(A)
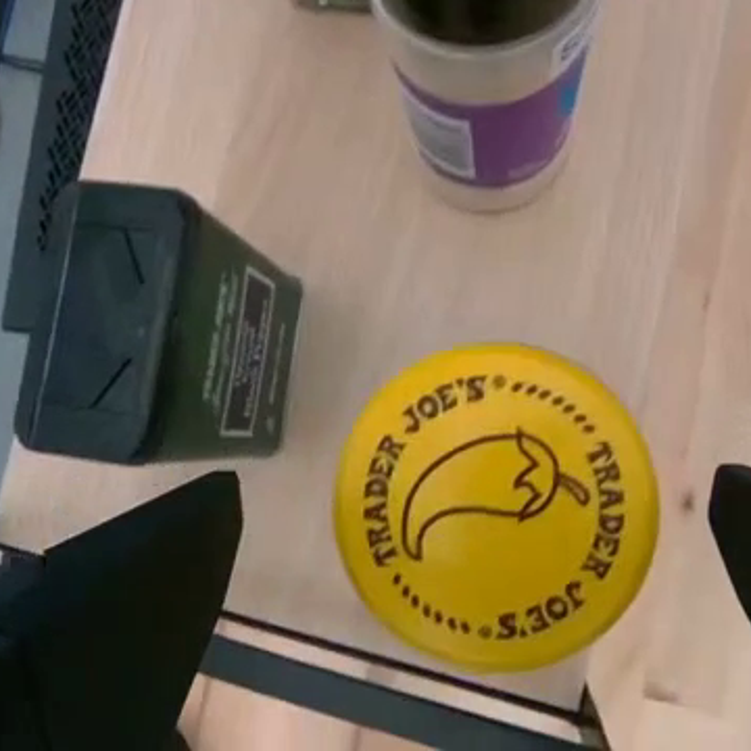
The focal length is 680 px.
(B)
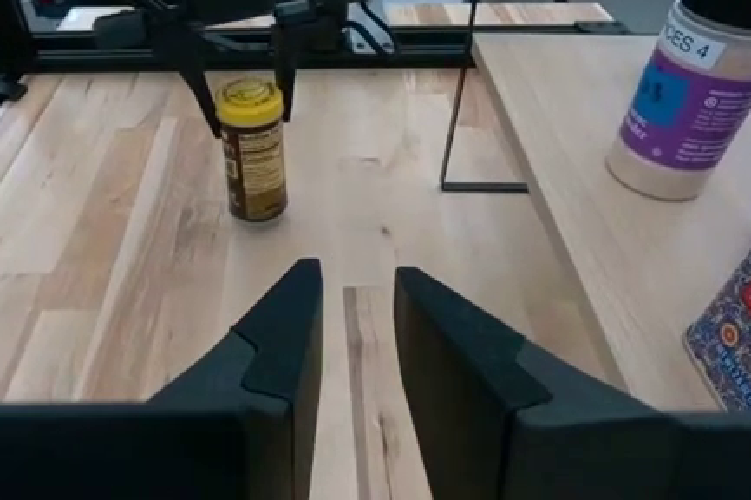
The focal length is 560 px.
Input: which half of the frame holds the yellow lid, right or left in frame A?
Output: Right.
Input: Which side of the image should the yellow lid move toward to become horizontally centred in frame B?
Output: Right.
